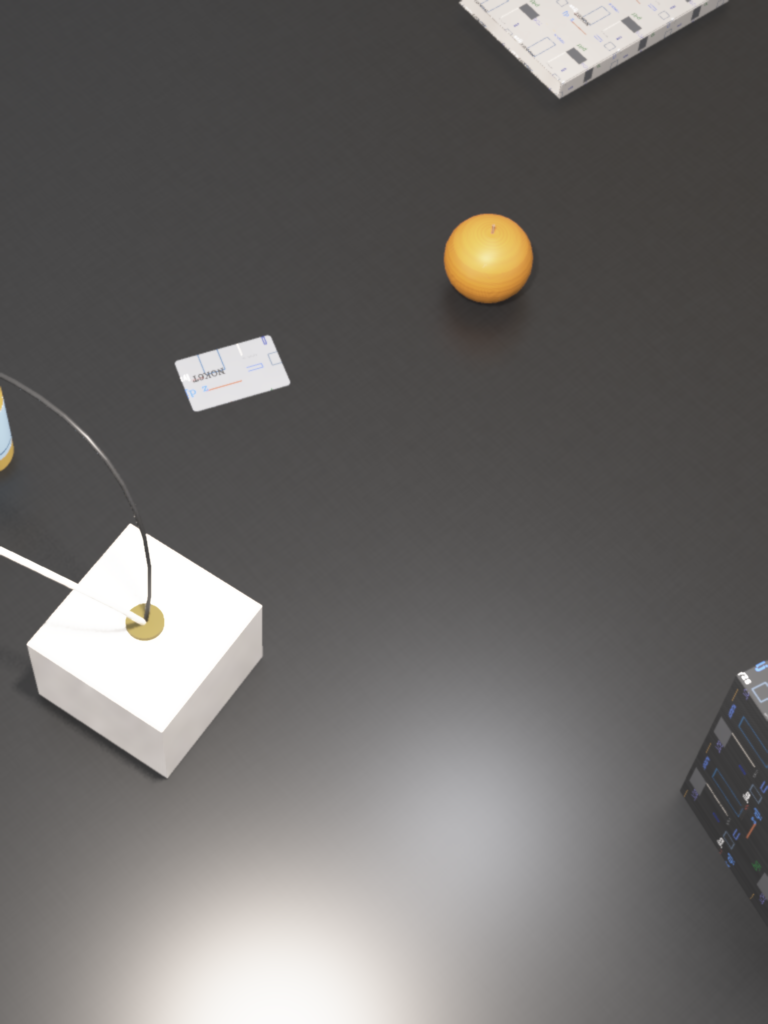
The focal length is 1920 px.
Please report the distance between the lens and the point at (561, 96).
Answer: 180cm.
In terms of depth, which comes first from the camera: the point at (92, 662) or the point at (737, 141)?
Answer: The point at (92, 662).
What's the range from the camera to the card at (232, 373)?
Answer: 163cm.
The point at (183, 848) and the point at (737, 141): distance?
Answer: 85cm.
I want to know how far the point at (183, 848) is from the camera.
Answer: 142cm.
